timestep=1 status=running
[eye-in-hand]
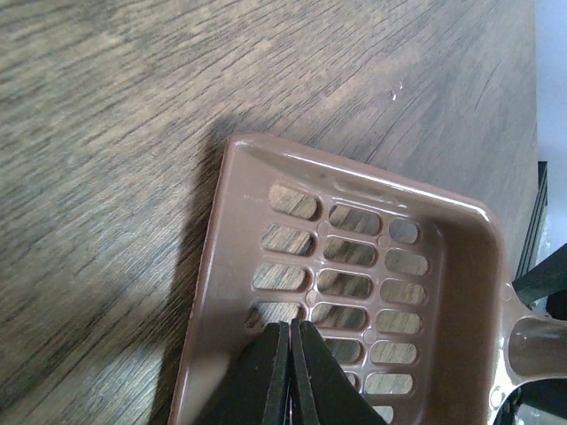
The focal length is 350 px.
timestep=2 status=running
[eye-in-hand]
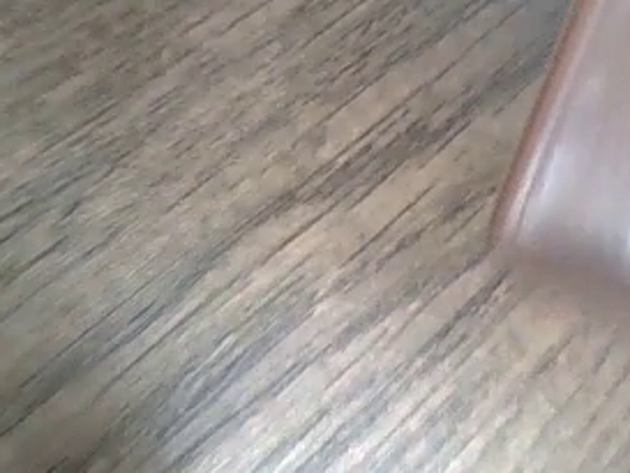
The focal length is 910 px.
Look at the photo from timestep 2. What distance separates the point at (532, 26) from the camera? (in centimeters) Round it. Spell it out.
fourteen centimetres

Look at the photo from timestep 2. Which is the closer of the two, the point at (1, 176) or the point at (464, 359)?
the point at (1, 176)

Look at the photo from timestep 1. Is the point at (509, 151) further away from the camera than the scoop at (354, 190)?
yes

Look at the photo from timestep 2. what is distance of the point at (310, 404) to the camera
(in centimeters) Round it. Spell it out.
thirteen centimetres

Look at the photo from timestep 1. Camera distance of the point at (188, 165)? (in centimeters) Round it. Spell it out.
seven centimetres

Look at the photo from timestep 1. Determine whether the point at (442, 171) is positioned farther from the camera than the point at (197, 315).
yes

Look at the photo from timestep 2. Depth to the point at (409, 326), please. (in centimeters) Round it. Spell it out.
thirteen centimetres

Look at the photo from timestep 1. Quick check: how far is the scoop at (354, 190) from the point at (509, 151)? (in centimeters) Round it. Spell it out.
thirty centimetres

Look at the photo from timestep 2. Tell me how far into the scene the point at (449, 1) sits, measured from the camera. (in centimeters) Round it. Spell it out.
fourteen centimetres

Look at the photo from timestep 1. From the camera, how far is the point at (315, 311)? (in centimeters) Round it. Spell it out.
eleven centimetres

